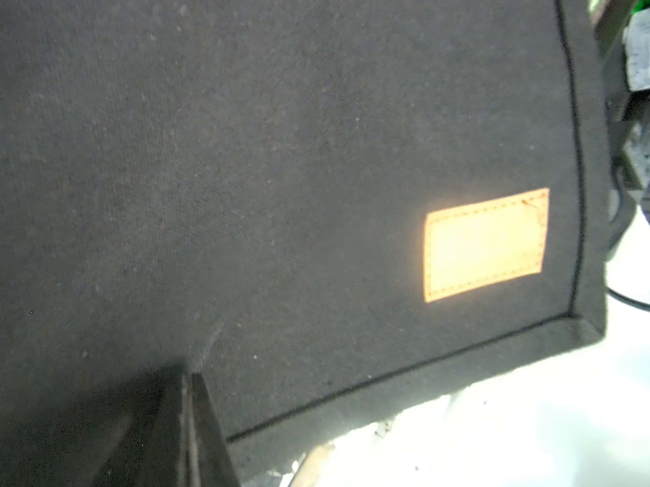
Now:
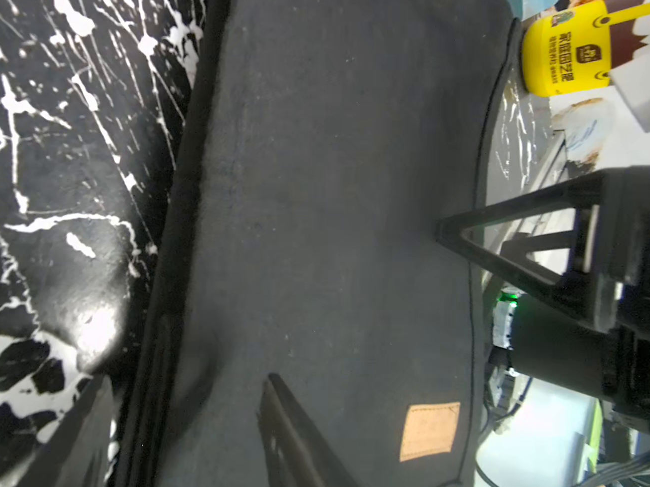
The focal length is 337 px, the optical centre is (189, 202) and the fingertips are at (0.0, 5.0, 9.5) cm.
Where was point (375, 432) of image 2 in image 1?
[357, 267]
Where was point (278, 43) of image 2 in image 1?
out of view
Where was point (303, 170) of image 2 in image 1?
out of view
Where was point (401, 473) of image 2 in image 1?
[434, 319]
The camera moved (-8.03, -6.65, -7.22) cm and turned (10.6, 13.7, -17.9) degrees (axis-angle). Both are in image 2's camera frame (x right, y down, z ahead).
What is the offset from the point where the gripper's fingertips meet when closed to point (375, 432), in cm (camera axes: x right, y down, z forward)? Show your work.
In image 1: (357, 267)
Lens distortion: small
Without the rotation = (357, 267) rotated by (-10.6, -13.7, 17.9) degrees = (238, 363)
Shift in x = 238 - 375 = -137 px
Pixels from centre = 238 - 189 = 49 px
Depth = (focal length * move right - pixels from centre * move ahead) / shift = (337 * (-8.03) - 49 * (-7.22)) / (-137) = (-2706.11 - (-353.78)) / (-137) = -2352.33 / (-137) = 17.2 cm
Right of the camera ≈ 9.6 cm
Down from the camera ≈ 11.0 cm
Offset = (right, down, depth) - fingertips = (9.6, 11.0, 17.2) - (0.0, 5.0, 9.5) = (9.6, 6.0, 7.7) cm
If I closed now, would that point be between the fingertips? no
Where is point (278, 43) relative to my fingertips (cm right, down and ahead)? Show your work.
In image 1: out of view, so can't triangulate
Estimated depth ≈ 12.8 cm
Right of the camera ≈ 3.4 cm
Down from the camera ≈ -5.7 cm
Offset = (right, down, depth) - fingertips = (3.4, -5.7, 12.8) - (0.0, 5.0, 9.5) = (3.4, -10.7, 3.3) cm
If I closed now, would that point be between the fingertips? no
